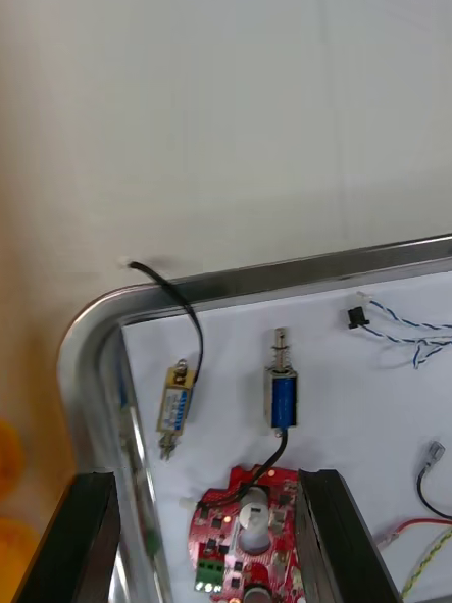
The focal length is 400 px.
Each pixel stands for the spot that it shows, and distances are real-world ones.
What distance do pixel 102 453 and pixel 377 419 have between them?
0.152m

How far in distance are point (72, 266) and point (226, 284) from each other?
0.256 ft

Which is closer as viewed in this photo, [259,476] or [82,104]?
[82,104]

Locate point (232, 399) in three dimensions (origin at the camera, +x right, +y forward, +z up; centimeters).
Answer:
(0.3, 21.6, -5.2)

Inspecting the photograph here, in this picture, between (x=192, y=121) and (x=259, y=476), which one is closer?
(x=192, y=121)

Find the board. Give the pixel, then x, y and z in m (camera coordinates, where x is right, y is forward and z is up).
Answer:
(248,545), at (0.013, 0.229, -0.139)

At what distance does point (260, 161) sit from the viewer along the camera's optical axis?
0.659ft

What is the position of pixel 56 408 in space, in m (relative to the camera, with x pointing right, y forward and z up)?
(-0.087, 0.204, -0.055)

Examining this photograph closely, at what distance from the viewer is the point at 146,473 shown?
21.5 cm

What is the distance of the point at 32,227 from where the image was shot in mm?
188

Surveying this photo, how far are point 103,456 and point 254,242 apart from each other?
0.128 meters

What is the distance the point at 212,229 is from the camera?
20.2cm

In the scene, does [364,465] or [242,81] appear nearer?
[242,81]

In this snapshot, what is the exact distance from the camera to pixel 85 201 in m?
0.190

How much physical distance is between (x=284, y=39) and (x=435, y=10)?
8.1cm

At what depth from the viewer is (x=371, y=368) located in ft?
0.746

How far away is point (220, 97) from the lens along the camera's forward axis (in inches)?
7.58

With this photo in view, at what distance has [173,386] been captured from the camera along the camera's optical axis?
0.190 meters
